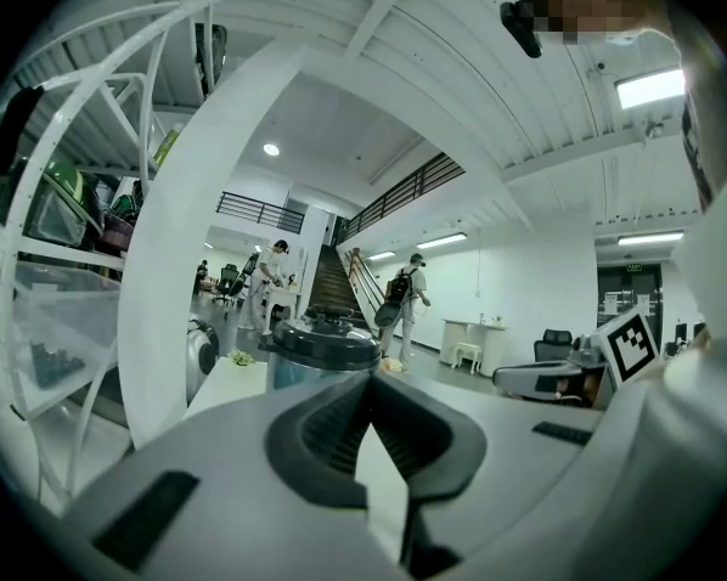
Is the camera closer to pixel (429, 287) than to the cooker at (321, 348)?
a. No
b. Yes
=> a. No
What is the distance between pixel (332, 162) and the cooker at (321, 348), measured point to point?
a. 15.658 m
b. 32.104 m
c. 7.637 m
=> c. 7.637 m
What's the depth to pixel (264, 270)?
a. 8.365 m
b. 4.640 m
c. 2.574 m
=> c. 2.574 m
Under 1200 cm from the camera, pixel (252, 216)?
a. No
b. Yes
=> b. Yes
